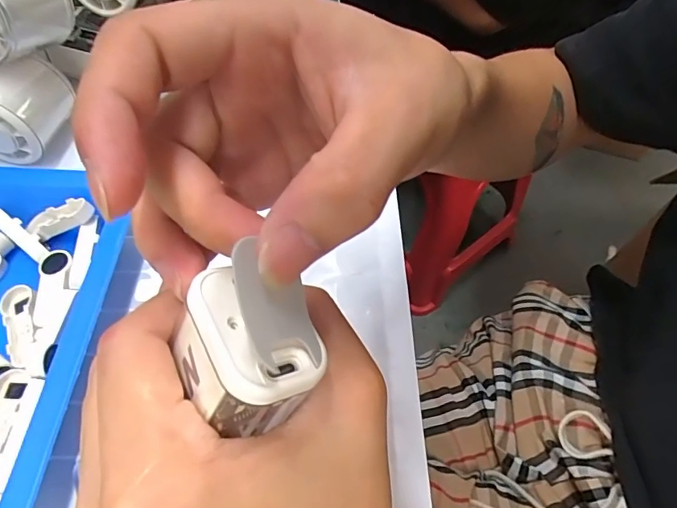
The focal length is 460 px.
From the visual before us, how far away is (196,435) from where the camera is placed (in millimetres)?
110

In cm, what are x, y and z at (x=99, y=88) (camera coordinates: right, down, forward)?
(-5.0, -3.5, 9.3)

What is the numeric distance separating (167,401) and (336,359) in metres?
0.045

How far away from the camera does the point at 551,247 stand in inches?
48.56

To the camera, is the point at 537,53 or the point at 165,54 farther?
the point at 537,53

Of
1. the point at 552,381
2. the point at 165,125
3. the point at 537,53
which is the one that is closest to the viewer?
the point at 165,125

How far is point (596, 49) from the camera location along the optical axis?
28.7 centimetres

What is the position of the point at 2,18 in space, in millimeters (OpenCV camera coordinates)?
(-197, -138, 257)

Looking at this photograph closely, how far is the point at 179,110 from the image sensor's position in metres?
0.123

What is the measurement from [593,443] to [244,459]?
0.319 metres

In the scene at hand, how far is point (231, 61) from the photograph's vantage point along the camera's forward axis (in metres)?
0.116

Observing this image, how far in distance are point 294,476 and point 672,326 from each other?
29.8 centimetres

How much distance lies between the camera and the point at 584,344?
39.4cm

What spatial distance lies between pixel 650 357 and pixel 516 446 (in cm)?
11.9

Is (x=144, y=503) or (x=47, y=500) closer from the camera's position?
(x=144, y=503)

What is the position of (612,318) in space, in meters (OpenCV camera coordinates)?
(0.218, 0.051, 0.383)

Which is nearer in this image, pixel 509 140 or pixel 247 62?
pixel 247 62

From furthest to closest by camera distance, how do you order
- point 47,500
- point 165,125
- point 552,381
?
point 552,381 > point 47,500 > point 165,125

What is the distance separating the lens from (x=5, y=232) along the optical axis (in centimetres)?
27.0

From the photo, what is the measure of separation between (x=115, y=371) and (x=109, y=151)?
0.181 ft

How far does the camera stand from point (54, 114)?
325 millimetres

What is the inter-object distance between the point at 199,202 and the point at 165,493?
68 mm

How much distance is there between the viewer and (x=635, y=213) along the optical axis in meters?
1.209
